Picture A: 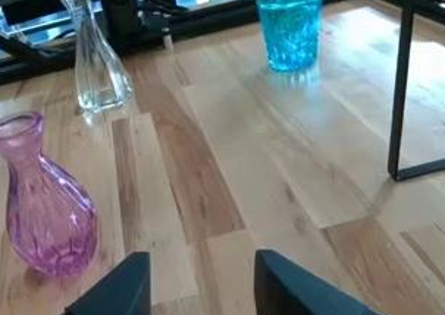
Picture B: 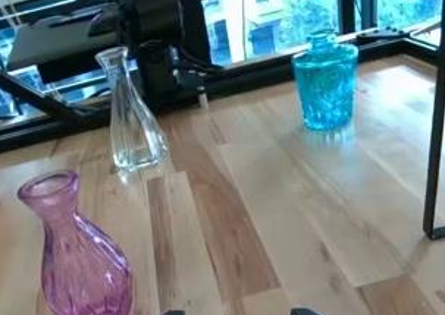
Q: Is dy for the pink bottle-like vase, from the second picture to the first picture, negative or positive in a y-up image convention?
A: positive
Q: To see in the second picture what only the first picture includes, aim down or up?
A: down
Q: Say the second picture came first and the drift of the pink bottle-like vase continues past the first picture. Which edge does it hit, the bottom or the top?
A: the top
